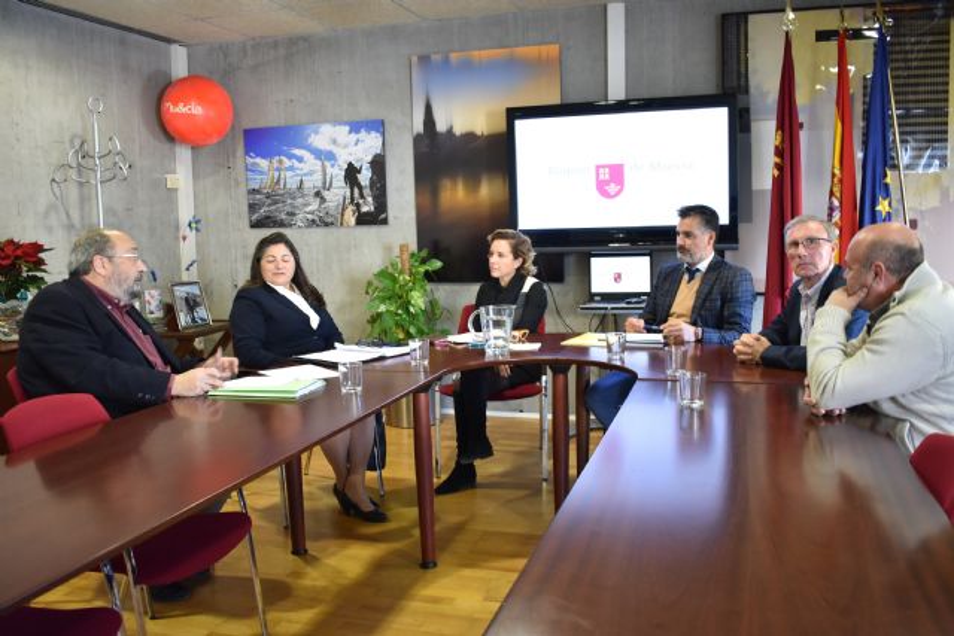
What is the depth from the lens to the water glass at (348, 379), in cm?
249.8
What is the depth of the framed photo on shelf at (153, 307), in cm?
527.3
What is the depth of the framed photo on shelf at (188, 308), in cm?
544.9
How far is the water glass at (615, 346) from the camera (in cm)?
295.6
